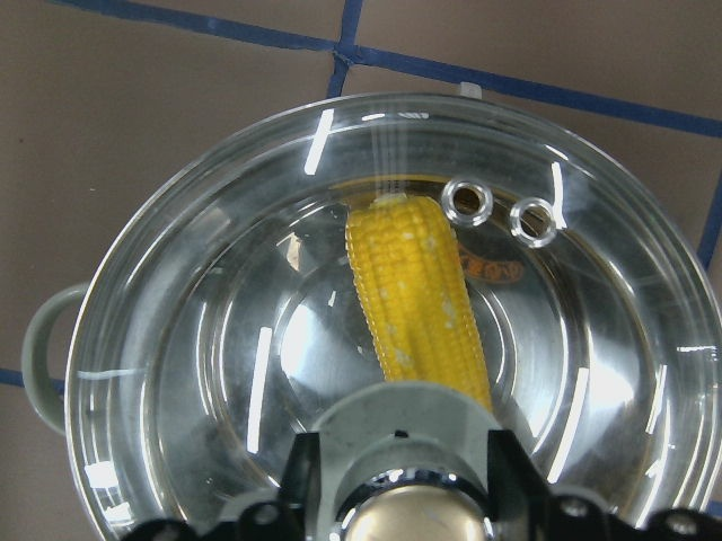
**Question:** In gripper-forward terms, how far away is the corn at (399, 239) from the tips?
**Answer:** 7.1 centimetres

**Question:** Find how much the corn is above or below the end effector axis, per the wrist camera.
**Answer:** 6.6 centimetres up

